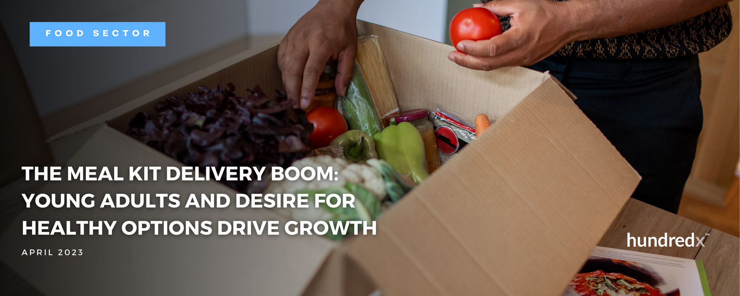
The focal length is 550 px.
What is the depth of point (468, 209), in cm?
53.7
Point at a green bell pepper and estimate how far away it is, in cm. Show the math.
Location: (403, 149)
Edges: (386, 127), (425, 179)
Size in the image = √((425 - 386)² + (179 - 127)²) = 65 px
Real size ≈ 10.2 cm
Distance from the camera = focal length · real size / size in the image = 550 · 10.2 / 65 = 86.3 cm
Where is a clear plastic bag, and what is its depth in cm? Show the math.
Location: (360, 105)
Edges: (354, 61), (370, 136)
Size in the image = √((370 - 354)² + (136 - 61)²) = 77 px
Real size ≈ 13.2 cm
Distance from the camera = focal length · real size / size in the image = 550 · 13.2 / 77 = 94.3 cm
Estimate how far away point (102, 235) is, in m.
0.574
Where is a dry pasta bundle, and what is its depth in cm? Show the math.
Location: (377, 76)
Edges: (364, 36), (386, 123)
Size in the image = √((386 - 364)² + (123 - 36)²) = 90 px
Real size ≈ 16.2 cm
Distance from the camera = focal length · real size / size in the image = 550 · 16.2 / 90 = 99.0 cm
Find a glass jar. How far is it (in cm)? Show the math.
Location: (425, 132)
Edges: (409, 110), (439, 166)
Size in the image = √((439 - 409)² + (166 - 110)²) = 64 px
Real size ≈ 10.9 cm
Distance from the camera = focal length · real size / size in the image = 550 · 10.9 / 64 = 93.7 cm
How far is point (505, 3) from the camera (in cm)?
83.6
